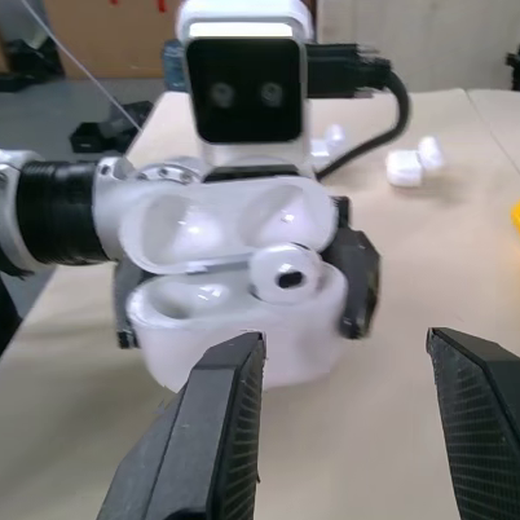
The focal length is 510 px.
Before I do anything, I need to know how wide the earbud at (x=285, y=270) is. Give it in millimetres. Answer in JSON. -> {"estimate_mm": 20}
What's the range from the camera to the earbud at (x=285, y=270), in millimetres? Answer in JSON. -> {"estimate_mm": 143}
